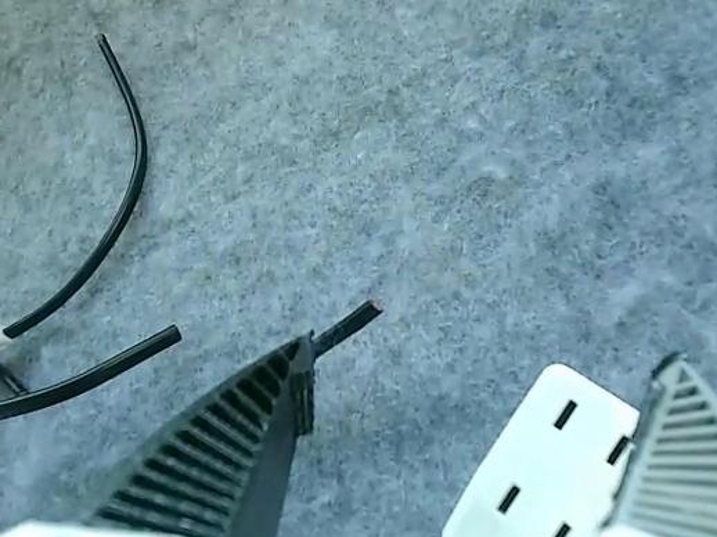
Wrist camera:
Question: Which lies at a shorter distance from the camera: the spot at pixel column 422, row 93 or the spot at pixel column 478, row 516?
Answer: the spot at pixel column 478, row 516

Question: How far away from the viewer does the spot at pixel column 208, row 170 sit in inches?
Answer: 7.9 inches

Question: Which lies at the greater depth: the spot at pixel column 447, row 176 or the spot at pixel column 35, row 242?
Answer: the spot at pixel column 35, row 242

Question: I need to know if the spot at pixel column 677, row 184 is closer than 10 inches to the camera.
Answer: yes

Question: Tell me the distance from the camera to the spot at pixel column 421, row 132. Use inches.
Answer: 7.2 inches

